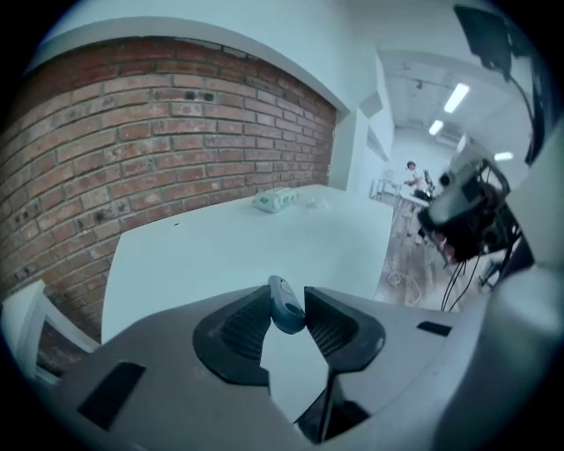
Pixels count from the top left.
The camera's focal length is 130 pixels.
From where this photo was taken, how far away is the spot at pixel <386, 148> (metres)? Maybe 2.592 metres.
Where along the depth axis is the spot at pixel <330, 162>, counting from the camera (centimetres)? Its depth is about 111.9 centimetres.
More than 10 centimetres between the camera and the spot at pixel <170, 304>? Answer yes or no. yes
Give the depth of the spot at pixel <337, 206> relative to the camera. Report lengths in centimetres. Around 59.0 centimetres.
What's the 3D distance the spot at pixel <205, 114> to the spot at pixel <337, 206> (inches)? Around 26.1 inches, point to point.
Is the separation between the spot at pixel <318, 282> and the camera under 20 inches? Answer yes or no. yes
